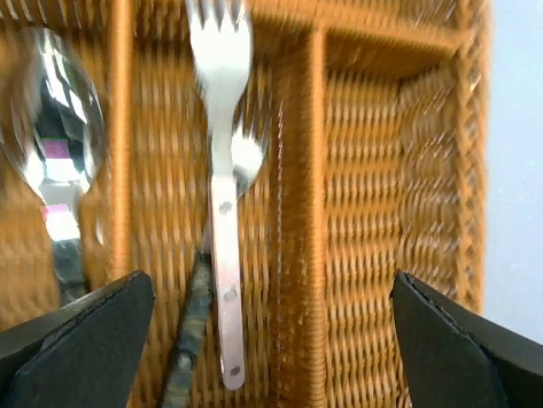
Find the depth of the shiny spoon at x=56, y=147. Answer: Roughly 190 millimetres
How far apart sideways are the gripper tips and the dark handle at x=192, y=328, and in what direction? Answer: 44 millimetres to the left
how much to nudge the hand left or right for the wicker tray at x=371, y=36 Answer: 44 millimetres to the right
How much more must the gripper move forward for its fingers to be level with the wicker tray at x=371, y=36? Answer: Roughly 126 millimetres
How much more must the gripper move forward for its fingers to be level with the silver fork at x=219, y=27? Answer: Roughly 101 millimetres
